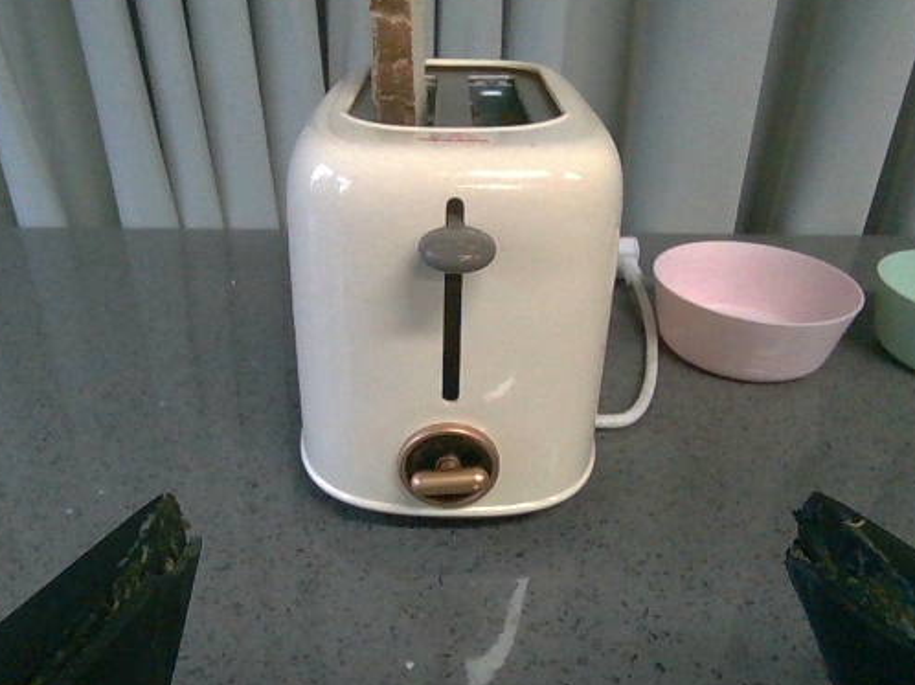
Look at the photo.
Query: Between the pink bowl @ (730, 292) and the toaster @ (452, 239), what's the distance?
Result: 334 millimeters.
Query: Would the toaster make it through a 150 millimeters-wide passage? True or false?
Result: True.
Query: Quick one: depth of the pink bowl?
Result: 488 millimeters.
